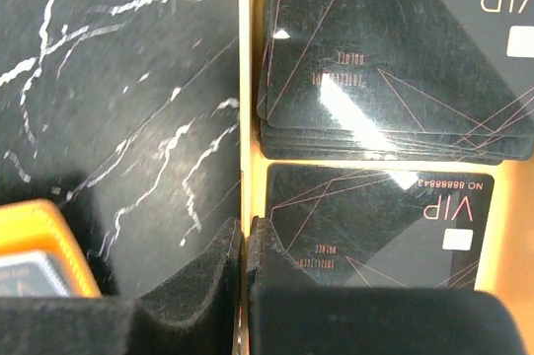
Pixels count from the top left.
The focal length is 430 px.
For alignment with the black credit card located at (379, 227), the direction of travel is right.
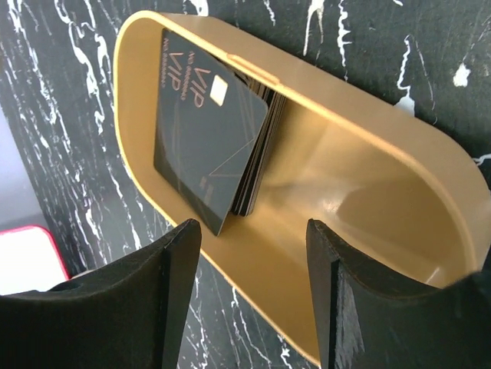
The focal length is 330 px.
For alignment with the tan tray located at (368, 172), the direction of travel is right.
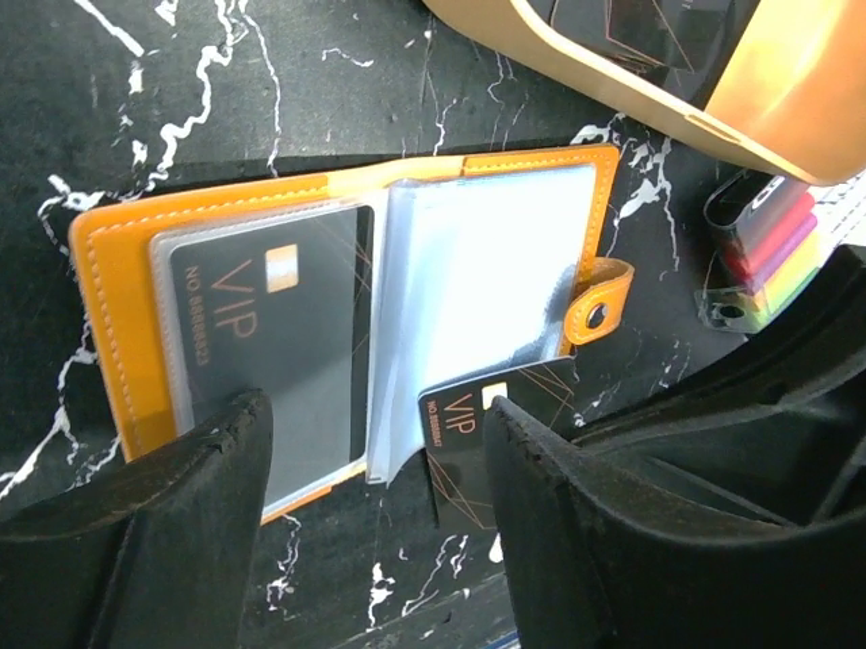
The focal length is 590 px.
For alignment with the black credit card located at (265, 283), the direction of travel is left.
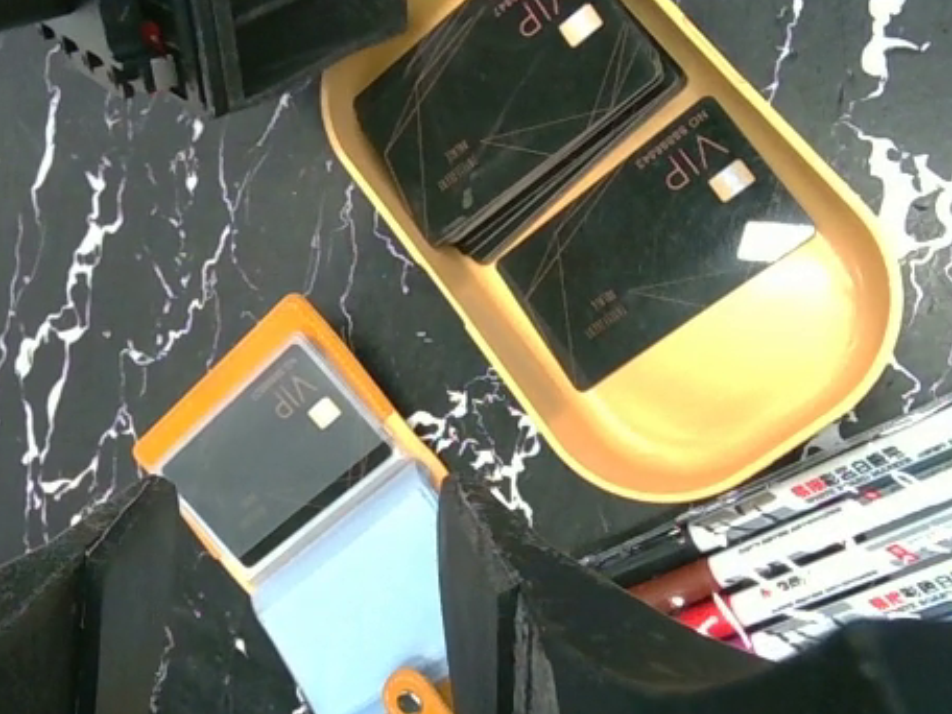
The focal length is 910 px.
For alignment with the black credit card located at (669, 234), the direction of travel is right.
